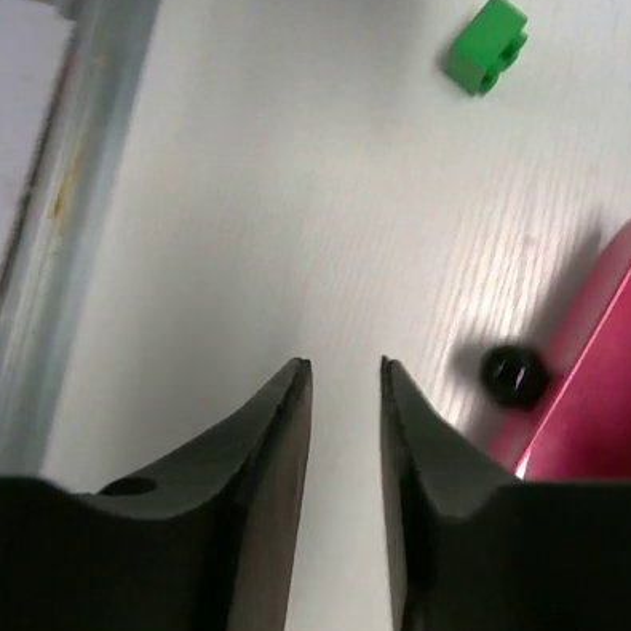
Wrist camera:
If the gripper closed right now aiming at the round black knob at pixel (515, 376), on which side of the gripper, from the camera's view, would the round black knob be left behind, right or left?
right
Which side edge, right or left, would the small green studded plastic brick at pixel (492, 39) leave the frame through if it took the shortest horizontal path out?
right
If I crop the image to keep only what lies right of the gripper, will the round black knob still be in the crop?
yes
Which of the image's two halves, right or left, should you print if you want the small green studded plastic brick at pixel (492, 39) out of the print?
left
